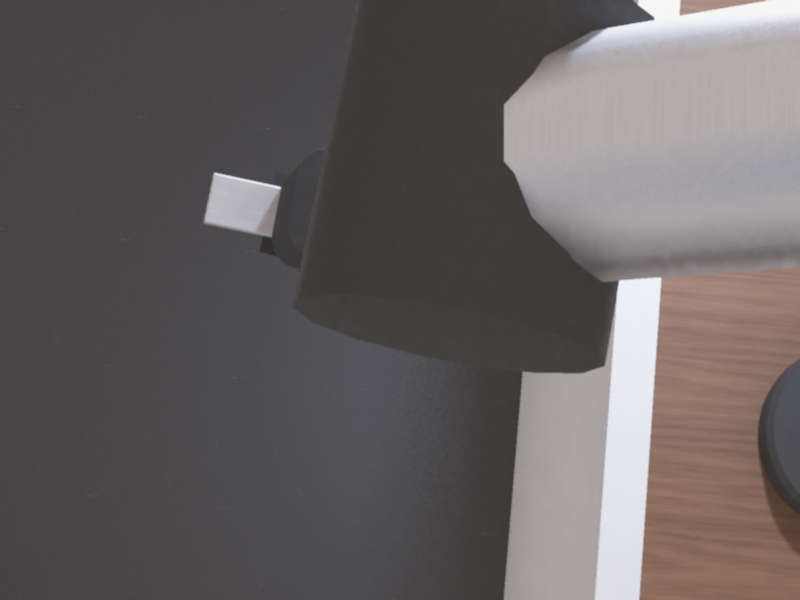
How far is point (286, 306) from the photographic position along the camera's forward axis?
6.551ft

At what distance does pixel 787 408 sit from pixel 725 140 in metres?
0.62

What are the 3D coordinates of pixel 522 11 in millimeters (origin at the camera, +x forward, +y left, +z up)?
(441, -33, 77)

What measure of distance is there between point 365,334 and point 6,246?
1599 millimetres

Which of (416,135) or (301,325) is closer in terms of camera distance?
(416,135)

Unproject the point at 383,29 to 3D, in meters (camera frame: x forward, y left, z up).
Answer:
(0.456, 0.005, 0.075)

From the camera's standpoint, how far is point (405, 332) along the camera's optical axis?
47.7 centimetres

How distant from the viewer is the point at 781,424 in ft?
3.26

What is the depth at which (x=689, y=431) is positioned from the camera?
103.0cm

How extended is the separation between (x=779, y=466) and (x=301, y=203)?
0.49 m

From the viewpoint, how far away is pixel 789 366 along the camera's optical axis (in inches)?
40.37

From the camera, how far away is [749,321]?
104.2 centimetres

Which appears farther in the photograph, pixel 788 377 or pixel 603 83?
pixel 788 377

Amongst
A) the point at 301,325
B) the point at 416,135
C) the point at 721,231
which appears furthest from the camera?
the point at 301,325

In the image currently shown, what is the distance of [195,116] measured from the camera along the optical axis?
2.05 m

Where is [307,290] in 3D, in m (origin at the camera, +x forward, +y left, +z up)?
(0.451, 0.025, 0.003)

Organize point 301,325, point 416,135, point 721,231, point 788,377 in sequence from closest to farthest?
point 721,231 < point 416,135 < point 788,377 < point 301,325

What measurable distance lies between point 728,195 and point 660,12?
1.404 feet

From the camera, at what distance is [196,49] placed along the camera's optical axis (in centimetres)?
206.3

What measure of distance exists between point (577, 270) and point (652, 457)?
60.6 cm

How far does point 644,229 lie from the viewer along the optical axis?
42.1 centimetres

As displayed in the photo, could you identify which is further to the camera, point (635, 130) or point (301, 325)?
point (301, 325)
